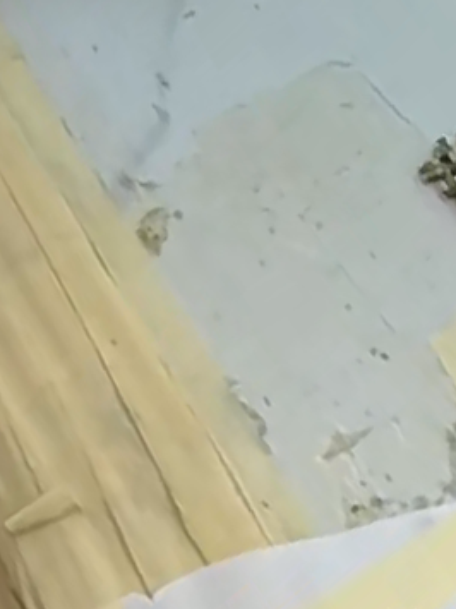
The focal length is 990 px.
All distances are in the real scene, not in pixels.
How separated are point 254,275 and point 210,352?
1.05 inches

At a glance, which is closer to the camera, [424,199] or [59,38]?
[424,199]

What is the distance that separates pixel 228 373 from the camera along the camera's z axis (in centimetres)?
24.1

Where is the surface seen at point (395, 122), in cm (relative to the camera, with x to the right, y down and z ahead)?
(4.9, -5.3, 28.5)

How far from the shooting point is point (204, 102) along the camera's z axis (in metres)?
0.292

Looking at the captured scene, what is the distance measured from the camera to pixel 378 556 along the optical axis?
21.6cm

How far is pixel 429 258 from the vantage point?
25.8 centimetres

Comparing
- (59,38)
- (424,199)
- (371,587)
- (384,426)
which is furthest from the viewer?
(59,38)

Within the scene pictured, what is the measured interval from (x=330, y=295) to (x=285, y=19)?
10.5 centimetres

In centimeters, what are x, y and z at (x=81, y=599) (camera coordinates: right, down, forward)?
(-3.1, 6.3, 21.1)

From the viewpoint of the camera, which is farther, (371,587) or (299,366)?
(299,366)

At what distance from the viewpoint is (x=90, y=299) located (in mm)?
246

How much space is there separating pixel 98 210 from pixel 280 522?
99 mm

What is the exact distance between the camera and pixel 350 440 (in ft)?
0.761

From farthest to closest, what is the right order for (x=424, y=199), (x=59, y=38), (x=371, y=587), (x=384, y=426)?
(x=59, y=38), (x=424, y=199), (x=384, y=426), (x=371, y=587)

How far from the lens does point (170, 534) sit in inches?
8.52

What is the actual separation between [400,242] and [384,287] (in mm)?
15

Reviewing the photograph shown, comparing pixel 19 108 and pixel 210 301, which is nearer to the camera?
pixel 210 301

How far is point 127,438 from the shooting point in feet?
0.742

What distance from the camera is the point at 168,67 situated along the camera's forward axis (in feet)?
0.986

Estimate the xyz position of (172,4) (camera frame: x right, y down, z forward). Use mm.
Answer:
(-18, -96, 314)

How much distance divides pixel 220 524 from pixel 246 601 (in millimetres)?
17

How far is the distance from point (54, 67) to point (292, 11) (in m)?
0.077
